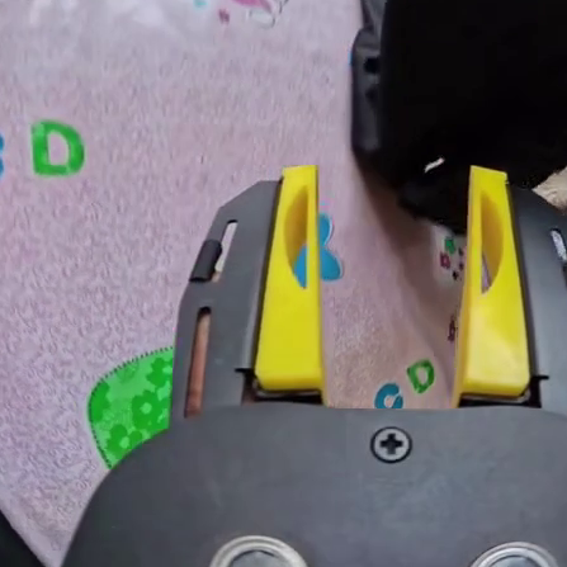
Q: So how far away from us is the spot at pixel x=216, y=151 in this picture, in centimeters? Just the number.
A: 32.5
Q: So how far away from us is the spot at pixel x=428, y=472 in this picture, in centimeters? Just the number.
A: 5.0
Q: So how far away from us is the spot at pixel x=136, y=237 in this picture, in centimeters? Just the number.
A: 28.3
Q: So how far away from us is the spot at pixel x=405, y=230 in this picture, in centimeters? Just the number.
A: 47.5
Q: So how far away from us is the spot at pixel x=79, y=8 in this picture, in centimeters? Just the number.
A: 24.2
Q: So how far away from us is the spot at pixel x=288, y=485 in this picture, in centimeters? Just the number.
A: 5.3
